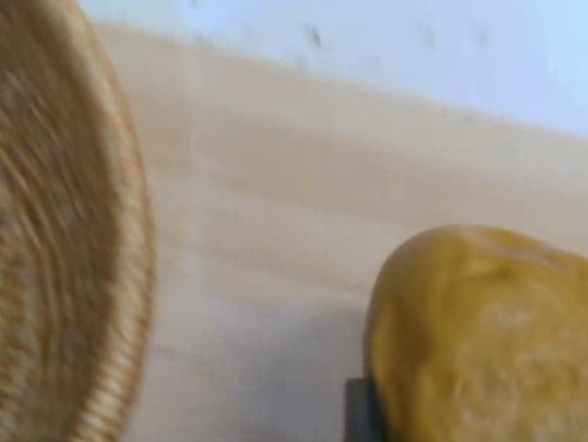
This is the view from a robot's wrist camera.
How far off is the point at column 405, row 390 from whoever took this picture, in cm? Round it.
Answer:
16 cm
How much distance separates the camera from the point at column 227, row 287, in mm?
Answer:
284 mm
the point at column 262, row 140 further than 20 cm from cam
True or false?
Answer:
true
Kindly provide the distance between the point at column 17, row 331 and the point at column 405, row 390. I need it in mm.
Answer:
153 mm
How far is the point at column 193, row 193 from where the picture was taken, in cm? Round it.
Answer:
30 cm
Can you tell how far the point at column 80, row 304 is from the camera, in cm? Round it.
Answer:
26 cm
